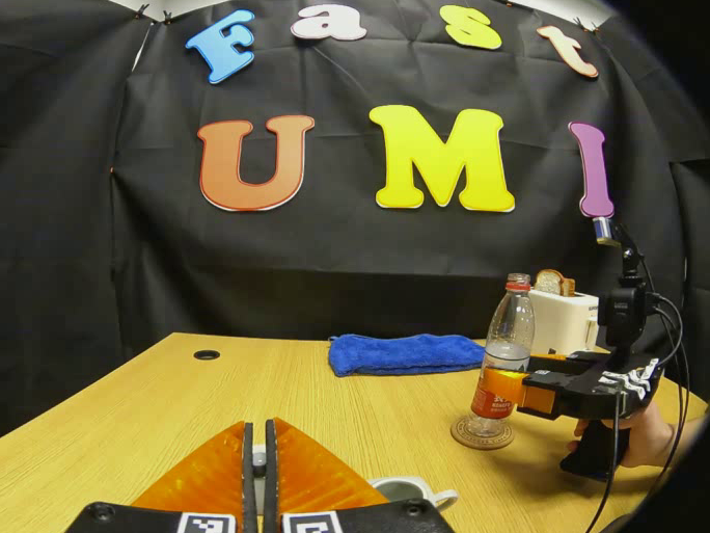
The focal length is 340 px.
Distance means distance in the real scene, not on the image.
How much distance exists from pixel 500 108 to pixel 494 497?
2.956 feet

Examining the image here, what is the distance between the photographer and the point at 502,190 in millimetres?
726

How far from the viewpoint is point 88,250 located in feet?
2.104

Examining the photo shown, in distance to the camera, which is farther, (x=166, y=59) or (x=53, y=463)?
(x=166, y=59)

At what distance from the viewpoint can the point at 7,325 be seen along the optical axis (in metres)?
0.405

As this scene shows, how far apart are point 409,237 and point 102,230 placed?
783 millimetres

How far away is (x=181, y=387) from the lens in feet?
1.363

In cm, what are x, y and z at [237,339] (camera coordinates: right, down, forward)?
(-25.7, 18.5, 68.5)

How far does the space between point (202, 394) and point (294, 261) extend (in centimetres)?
40.1

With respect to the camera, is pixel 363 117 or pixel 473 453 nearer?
pixel 473 453

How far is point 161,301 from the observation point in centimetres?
76.2

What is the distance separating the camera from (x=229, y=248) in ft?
2.405

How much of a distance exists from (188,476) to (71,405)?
0.384 meters

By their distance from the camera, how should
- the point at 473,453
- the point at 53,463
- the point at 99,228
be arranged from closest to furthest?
the point at 53,463
the point at 473,453
the point at 99,228

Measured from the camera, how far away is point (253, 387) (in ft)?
1.508

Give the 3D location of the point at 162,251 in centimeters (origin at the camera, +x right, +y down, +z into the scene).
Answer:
(-49.7, -5.0, 75.8)

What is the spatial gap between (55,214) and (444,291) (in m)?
0.944

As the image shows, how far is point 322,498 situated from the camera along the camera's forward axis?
8.0 cm

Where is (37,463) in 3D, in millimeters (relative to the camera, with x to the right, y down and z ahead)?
(-288, 223, 149)

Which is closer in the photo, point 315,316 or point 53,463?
point 53,463

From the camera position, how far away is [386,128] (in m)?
0.739

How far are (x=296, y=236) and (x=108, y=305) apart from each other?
554mm

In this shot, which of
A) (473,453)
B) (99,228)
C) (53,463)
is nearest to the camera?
(53,463)
